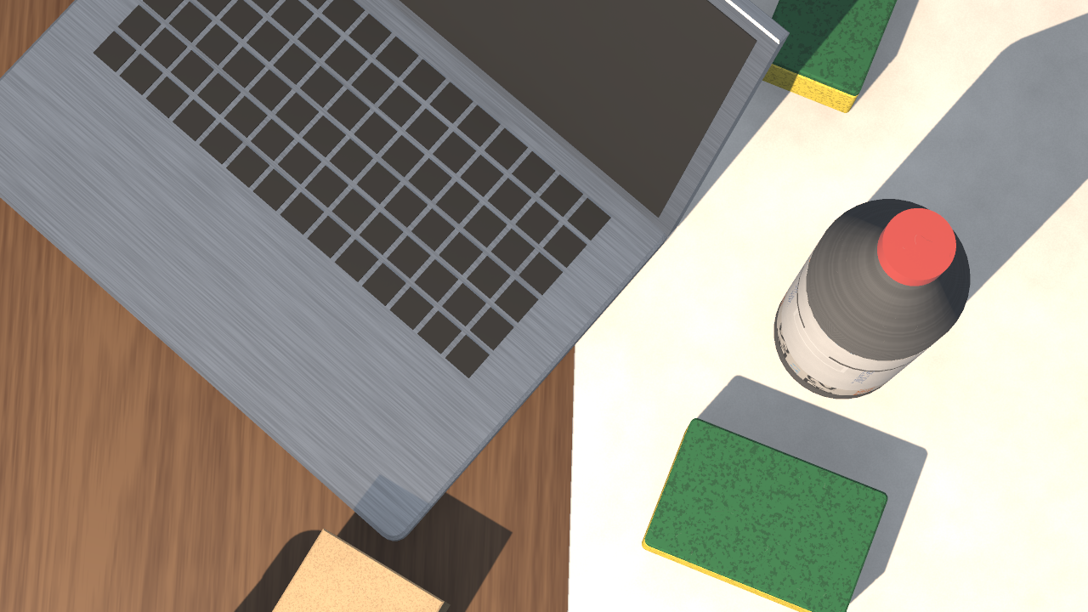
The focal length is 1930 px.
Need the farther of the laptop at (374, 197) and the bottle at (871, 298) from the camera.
the laptop
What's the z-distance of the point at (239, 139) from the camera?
~39.4 inches
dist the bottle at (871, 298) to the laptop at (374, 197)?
~11.5 inches
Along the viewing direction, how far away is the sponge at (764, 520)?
~37.0 inches
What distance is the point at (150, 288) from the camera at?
~38.9 inches
